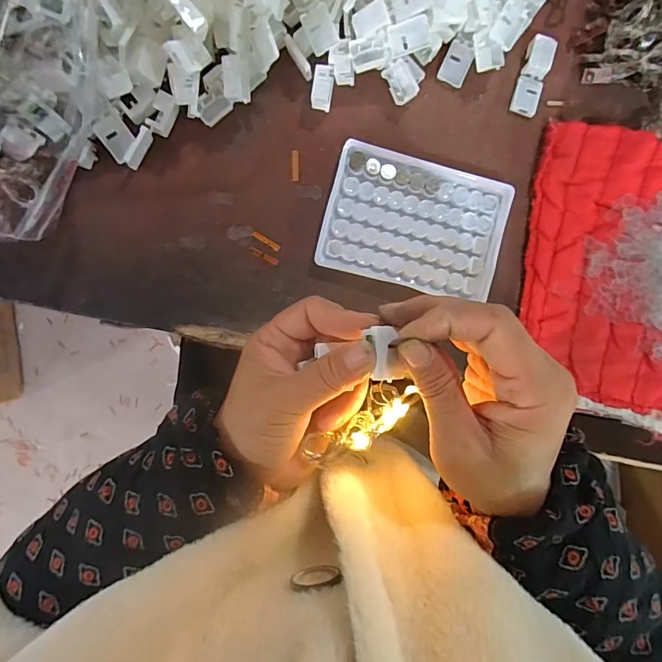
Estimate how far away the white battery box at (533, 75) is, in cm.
32.2
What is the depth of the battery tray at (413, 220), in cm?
31.7
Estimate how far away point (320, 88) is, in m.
0.302
